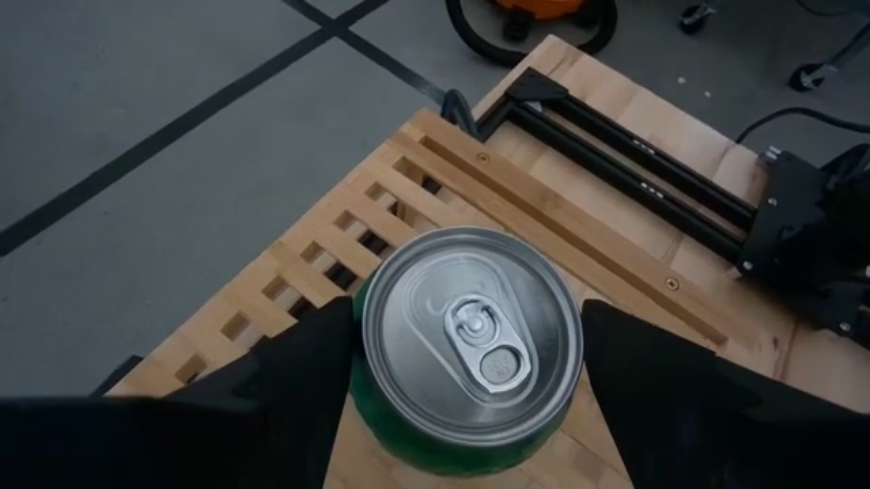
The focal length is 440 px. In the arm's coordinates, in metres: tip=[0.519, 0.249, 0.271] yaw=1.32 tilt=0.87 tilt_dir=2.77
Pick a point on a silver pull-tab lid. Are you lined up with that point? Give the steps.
Silver pull-tab lid: at (487, 344)
Going straight down, the gripper lands at: (478, 325)
Error right in the image ≈ 0.001 m
Error up in the image ≈ -0.006 m
Image right, in the arm's axes = (cos(yaw), sin(yaw)) = (cos(1.32), sin(1.32)) = (0.248, 0.969)
Image up, in the arm's axes = (-sin(yaw), cos(yaw)) = (-0.969, 0.248)
Move = error right × image right + error up × image up = 0.001 × (0.248, 0.969) + (-0.006) × (-0.969, 0.248) = (0.006, -0.001) m
Target = tip + move = (0.519, 0.249) + (0.006, -0.001) = (0.525, 0.248) m
Length of the move = √(0.006² + (-0.001)²) = 0.006 m
Lined up (within 0.02 m)? 0.006 < 0.02, so yes
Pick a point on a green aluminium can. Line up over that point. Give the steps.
Green aluminium can: at (466, 367)
Going straight down, the gripper lands at: (478, 325)
Error right in the image ≈ -0.003 m
Error up in the image ≈ -0.011 m
Image right, in the arm's axes = (cos(yaw), sin(yaw)) = (cos(1.32), sin(1.32)) = (0.248, 0.969)
Image up, in the arm's axes = (-sin(yaw), cos(yaw)) = (-0.969, 0.248)
Move = error right × image right + error up × image up = -0.003 × (0.248, 0.969) + (-0.011) × (-0.969, 0.248) = (0.010, -0.006) m
Target = tip + move = (0.519, 0.249) + (0.010, -0.006) = (0.529, 0.243) m
Length of the move = √(0.010² + (-0.006)²) = 0.012 m
Already lined up (within 0.02 m)? 0.012 < 0.02, so yes
